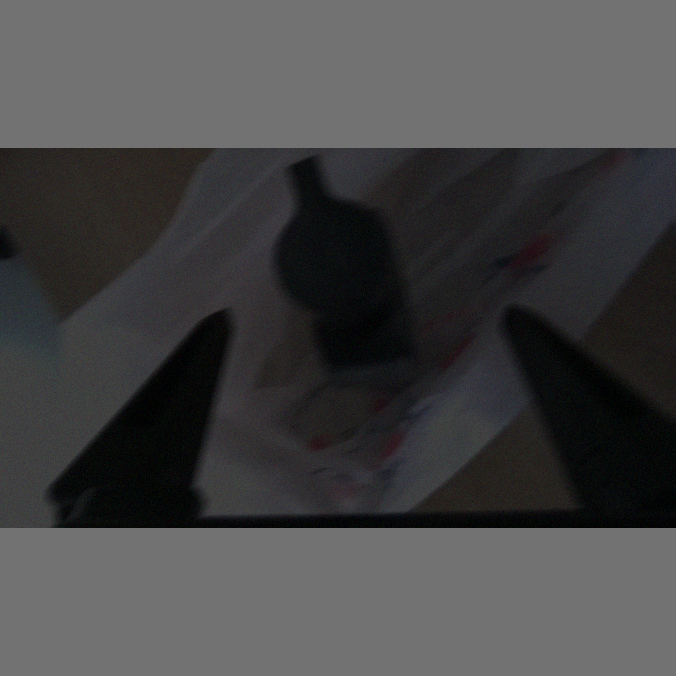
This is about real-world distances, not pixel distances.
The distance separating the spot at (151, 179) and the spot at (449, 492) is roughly 31.9 cm.
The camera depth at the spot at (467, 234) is 20.2 cm.
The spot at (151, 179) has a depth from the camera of 28.3 cm.
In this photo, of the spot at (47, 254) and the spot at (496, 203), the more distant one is the spot at (47, 254).
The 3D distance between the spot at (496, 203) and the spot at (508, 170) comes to 2.0 cm.
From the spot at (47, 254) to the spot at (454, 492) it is 37.5 cm.
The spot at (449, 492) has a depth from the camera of 18.9 cm.
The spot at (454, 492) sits 18.8 cm from the camera.
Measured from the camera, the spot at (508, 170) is 19.9 cm away.
